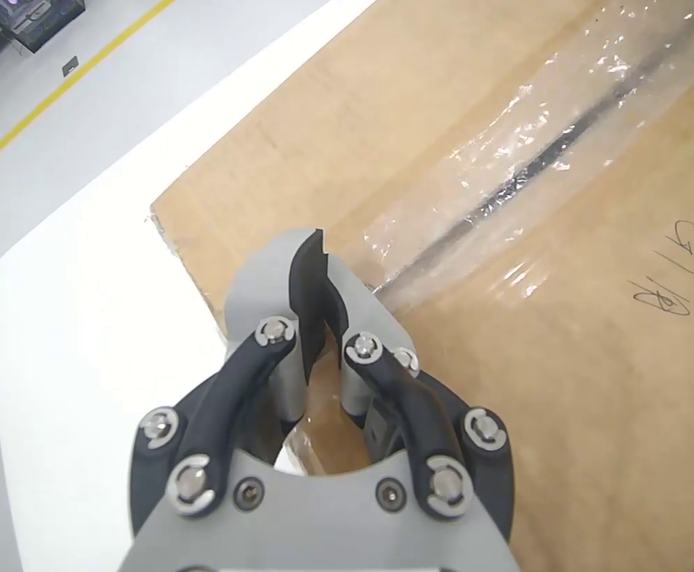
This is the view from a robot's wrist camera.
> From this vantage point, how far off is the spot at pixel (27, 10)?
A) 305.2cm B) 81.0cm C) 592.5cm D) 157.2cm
D
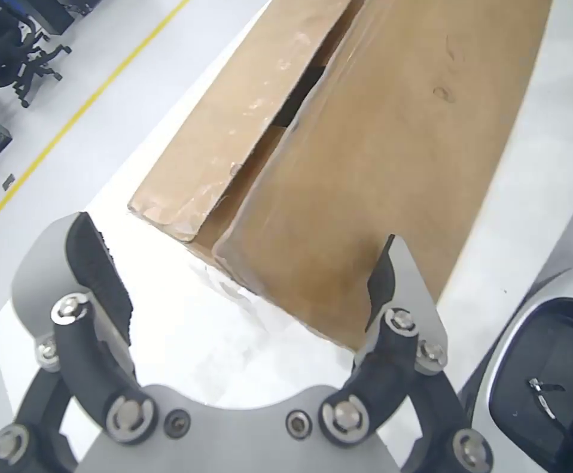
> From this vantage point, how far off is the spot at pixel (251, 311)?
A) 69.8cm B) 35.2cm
B
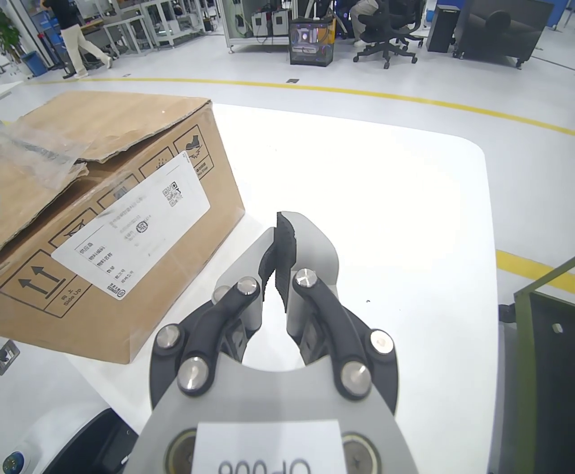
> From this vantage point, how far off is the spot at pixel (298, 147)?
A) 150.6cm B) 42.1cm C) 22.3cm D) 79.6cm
B
